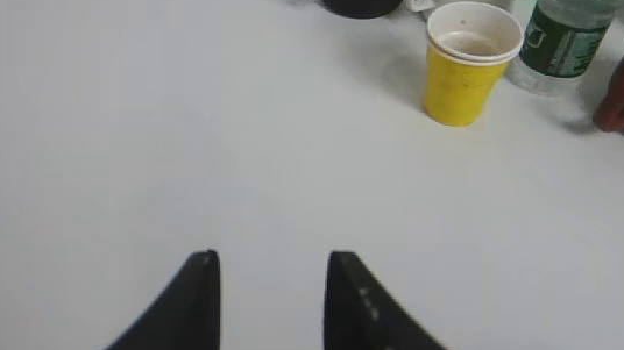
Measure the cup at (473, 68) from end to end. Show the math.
True size ≈ 9.8 cm
Edges: (471, 122), (476, 2)
Apparent size = √((476 − 471)² + (122 − 2)²) = 120 px
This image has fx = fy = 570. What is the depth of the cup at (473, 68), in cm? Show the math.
Distance from the camera = focal length × true size / apparent size = 570 × 9.8 / 120 = 46.5 cm
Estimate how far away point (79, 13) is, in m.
0.616
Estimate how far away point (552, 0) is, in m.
0.463
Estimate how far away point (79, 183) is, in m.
0.455
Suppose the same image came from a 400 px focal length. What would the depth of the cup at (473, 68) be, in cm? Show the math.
Distance from the camera = focal length × true size / apparent size = 400 × 9.8 / 120 = 32.7 cm
